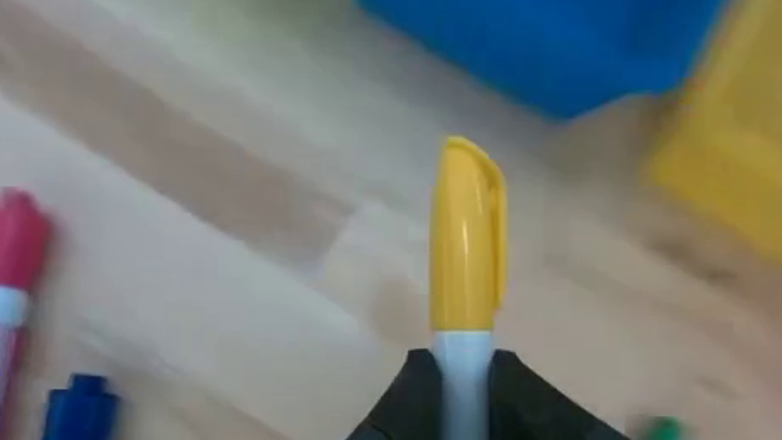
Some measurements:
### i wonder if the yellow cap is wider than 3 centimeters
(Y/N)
N

